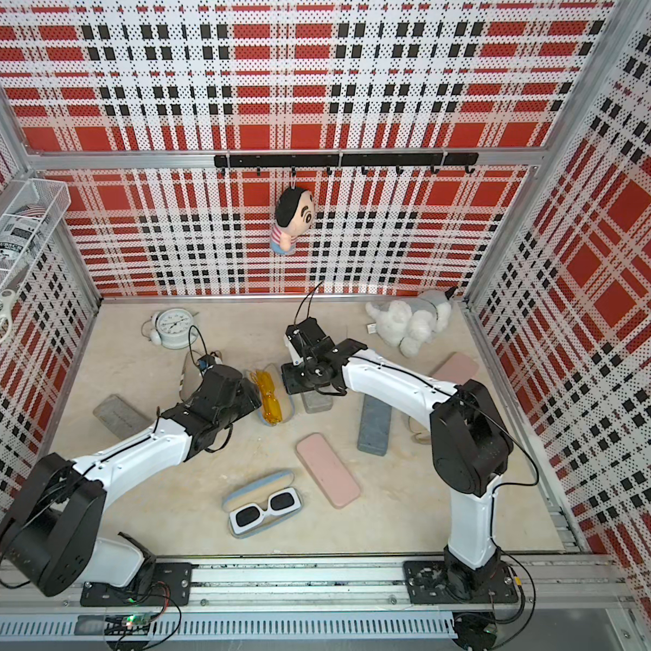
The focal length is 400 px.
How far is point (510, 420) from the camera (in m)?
0.992
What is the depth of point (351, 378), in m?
0.655
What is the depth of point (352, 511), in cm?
83.6
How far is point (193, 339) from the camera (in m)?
1.124
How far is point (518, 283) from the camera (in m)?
1.054
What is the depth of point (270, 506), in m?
0.813
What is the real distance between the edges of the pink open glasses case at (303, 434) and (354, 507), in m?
0.186
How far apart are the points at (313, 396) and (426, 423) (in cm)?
44.6
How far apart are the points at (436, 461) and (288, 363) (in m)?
0.372
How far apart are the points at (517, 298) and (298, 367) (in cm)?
66.7
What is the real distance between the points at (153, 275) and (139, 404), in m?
0.426
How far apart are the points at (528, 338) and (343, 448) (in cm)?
56.3
